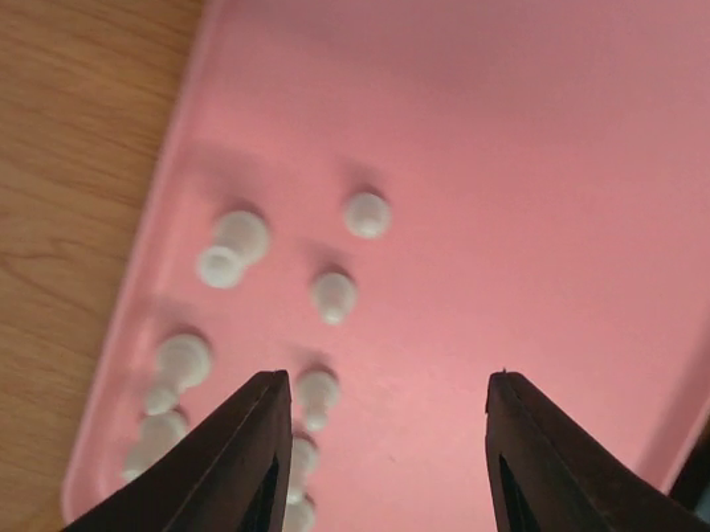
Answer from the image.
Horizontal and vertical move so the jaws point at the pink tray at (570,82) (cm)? right 6.3 / up 3.8
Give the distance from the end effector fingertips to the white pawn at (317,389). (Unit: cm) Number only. 10.8
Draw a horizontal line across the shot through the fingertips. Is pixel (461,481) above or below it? below
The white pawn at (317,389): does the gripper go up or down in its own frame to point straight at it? down
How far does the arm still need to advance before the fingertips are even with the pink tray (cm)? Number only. 11.5
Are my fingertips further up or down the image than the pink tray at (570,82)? down
